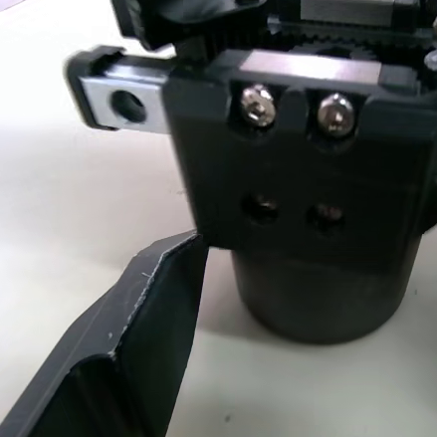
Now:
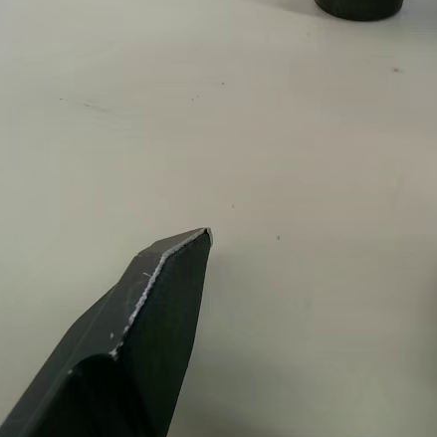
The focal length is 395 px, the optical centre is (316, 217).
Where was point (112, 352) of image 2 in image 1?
on the gripper
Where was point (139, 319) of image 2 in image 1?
on the gripper
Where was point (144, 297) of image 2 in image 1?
on the gripper
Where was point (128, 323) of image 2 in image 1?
on the gripper
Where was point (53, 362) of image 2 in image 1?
on the gripper
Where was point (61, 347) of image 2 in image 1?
on the gripper
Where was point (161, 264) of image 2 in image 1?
on the gripper
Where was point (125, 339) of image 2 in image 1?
on the gripper
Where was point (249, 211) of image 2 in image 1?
out of view
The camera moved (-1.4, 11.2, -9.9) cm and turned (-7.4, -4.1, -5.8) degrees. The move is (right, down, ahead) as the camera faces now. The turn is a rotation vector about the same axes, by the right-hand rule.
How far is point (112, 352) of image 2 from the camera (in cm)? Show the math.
Same point in image 1: it moves with the camera, so can't triangulate
Estimated depth ≈ 5.6 cm
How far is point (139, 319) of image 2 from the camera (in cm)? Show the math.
Same point in image 1: it moves with the camera, so can't triangulate
Estimated depth ≈ 6.2 cm
